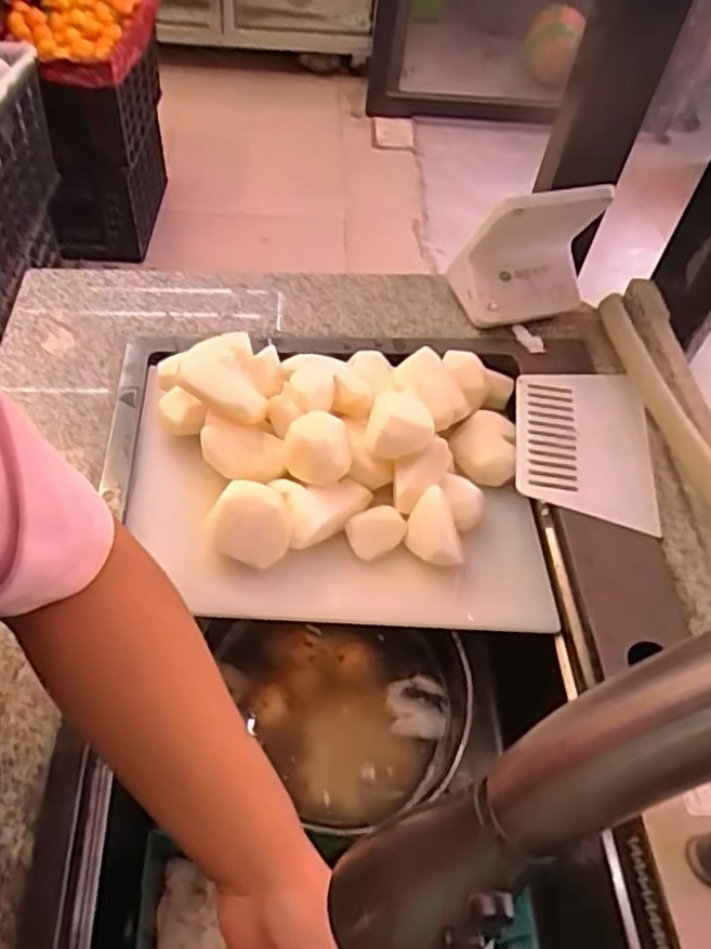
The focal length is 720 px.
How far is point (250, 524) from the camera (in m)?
0.566
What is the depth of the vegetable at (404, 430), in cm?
63.0
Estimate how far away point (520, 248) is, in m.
0.692
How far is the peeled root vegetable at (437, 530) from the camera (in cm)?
62.3
